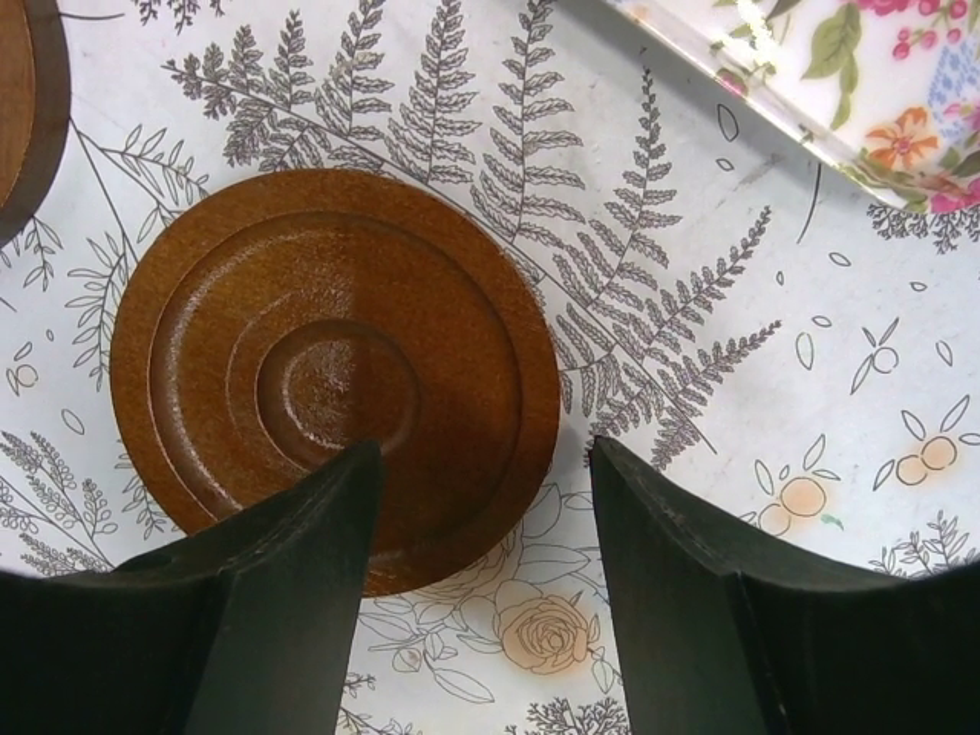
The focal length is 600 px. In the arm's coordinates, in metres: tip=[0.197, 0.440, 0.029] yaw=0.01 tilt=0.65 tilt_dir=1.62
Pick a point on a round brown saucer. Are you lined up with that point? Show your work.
Round brown saucer: pixel (314, 313)
Where the gripper would land if lowered straight down: (485, 450)
Error right in the image ≈ -0.041 m
Error up in the image ≈ 0.034 m
Image right, in the arm's axes = (cos(yaw), sin(yaw)) = (cos(0.01), sin(0.01)) = (1.000, 0.010)
Image up, in the arm's axes = (-sin(yaw), cos(yaw)) = (-0.010, 1.000)
Move = error right * image right + error up * image up = -0.041 * (1.000, 0.010) + 0.034 * (-0.010, 1.000) = (-0.041, 0.034) m
Target = tip + move = (0.197, 0.440) + (-0.041, 0.034) = (0.156, 0.474) m
Length of the move = sqrt((-0.041)^2 + 0.034^2) = 0.053 m
Lined up (within 0.02 m)? 0.053 >= 0.02, so no
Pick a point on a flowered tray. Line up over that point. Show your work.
Flowered tray: pixel (868, 80)
Where the gripper would land if lowered straight down: (485, 450)
Error right in the image ≈ 0.087 m
Error up in the image ≈ 0.087 m
Image right, in the arm's axes = (cos(yaw), sin(yaw)) = (cos(0.01), sin(0.01)) = (1.000, 0.010)
Image up, in the arm's axes = (-sin(yaw), cos(yaw)) = (-0.010, 1.000)
Move = error right * image right + error up * image up = 0.087 * (1.000, 0.010) + 0.087 * (-0.010, 1.000) = (0.086, 0.088) m
Target = tip + move = (0.197, 0.440) + (0.086, 0.088) = (0.283, 0.528) m
Length of the move = sqrt(0.086^2 + 0.088^2) = 0.123 m
Lined up before the move (within 0.02 m)? 0.123 >= 0.02, so no
